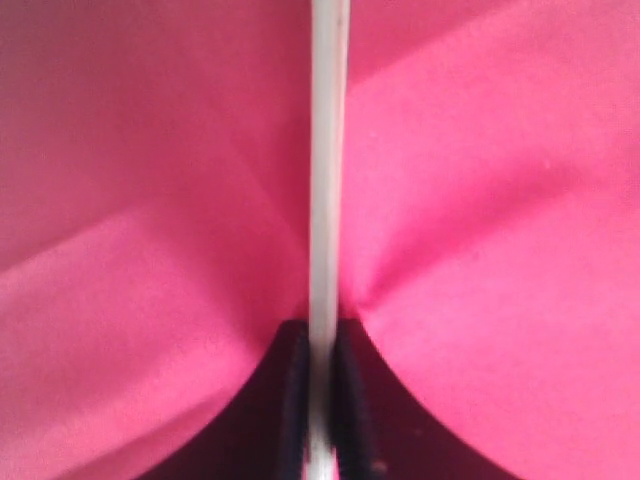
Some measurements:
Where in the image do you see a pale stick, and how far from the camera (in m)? x=324, y=150, 0.110m
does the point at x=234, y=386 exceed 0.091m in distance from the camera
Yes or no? yes
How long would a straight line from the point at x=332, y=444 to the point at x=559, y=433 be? 0.069m
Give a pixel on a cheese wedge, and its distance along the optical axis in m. cheese wedge not found
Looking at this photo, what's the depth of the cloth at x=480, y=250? 0.118m
